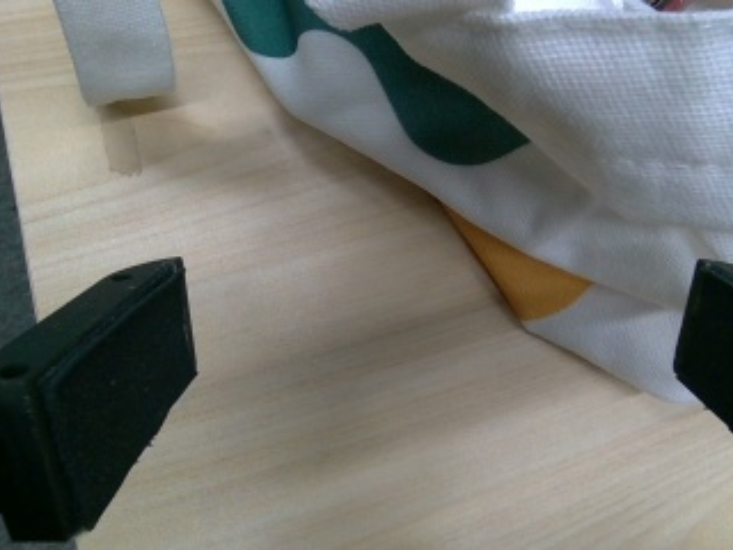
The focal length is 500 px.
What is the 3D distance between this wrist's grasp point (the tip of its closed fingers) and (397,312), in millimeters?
45

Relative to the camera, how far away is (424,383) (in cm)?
15.0

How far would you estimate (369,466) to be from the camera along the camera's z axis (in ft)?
0.469

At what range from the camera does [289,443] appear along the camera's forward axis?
14.3cm

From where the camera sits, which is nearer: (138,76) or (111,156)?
(138,76)

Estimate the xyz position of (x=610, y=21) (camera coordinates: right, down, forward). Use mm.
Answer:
(35, -36, 68)

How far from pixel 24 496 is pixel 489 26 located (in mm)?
87

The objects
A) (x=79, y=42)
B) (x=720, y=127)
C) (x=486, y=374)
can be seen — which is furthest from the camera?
(x=486, y=374)

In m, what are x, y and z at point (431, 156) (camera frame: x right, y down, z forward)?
(0.018, -0.032, 0.133)

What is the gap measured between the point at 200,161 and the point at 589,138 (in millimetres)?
123

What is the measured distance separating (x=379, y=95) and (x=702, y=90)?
0.084 m

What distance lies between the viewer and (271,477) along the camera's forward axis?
0.141 meters

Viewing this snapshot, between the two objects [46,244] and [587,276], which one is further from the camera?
[46,244]

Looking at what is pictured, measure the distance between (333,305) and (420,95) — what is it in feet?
0.217

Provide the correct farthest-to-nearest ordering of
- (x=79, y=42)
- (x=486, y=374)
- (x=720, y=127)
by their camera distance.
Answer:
(x=486, y=374) > (x=79, y=42) > (x=720, y=127)

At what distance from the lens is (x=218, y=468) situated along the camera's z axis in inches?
5.54

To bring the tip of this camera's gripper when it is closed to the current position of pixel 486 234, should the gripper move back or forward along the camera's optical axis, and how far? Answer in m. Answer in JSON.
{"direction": "forward", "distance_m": 0.034}

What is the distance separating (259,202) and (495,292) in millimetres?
81

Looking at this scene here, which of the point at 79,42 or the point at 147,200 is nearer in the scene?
the point at 79,42

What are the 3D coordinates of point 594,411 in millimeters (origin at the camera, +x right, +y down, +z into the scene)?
(71, 43, 150)

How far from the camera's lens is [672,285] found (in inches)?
4.48

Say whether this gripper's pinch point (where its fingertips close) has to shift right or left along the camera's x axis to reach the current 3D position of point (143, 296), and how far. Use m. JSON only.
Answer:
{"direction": "left", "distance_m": 0.052}

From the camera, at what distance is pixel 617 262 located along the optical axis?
0.119m

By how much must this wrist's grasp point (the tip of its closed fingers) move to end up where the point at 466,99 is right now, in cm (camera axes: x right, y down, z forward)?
(0.8, -4.6, 1.3)

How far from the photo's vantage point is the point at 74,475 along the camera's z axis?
6.3 centimetres

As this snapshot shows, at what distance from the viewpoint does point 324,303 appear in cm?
15.4
